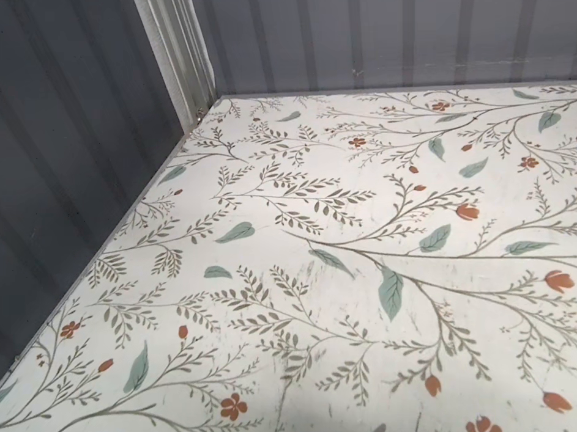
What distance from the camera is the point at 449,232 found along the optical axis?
28.4cm

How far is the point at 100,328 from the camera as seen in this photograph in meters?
0.283

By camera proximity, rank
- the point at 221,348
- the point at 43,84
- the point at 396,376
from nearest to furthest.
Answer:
the point at 396,376, the point at 221,348, the point at 43,84

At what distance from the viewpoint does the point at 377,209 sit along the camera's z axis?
31.6cm

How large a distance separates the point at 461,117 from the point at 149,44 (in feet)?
1.158

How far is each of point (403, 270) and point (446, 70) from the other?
11.26 inches

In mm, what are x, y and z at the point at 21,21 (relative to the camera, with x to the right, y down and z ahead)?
(-211, -143, 337)

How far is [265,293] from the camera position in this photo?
0.277m

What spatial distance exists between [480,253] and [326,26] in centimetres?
31.2

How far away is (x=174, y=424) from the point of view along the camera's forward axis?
22.3 centimetres

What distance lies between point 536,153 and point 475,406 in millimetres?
215

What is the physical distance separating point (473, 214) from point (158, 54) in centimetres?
39.5

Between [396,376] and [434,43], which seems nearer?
[396,376]

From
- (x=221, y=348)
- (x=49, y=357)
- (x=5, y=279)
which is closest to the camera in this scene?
(x=221, y=348)

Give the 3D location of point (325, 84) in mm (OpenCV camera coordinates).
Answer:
(47, -151, 512)

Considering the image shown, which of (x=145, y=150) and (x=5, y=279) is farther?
(x=145, y=150)

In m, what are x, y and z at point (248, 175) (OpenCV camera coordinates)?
(-0.036, -0.034, 0.382)

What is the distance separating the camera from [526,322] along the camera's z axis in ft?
0.739

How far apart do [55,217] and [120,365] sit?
0.174m

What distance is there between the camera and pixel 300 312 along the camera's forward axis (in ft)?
0.855

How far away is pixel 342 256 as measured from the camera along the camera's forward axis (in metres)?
0.287

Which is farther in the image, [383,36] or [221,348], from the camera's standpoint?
[383,36]

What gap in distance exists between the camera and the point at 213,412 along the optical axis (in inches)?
8.80
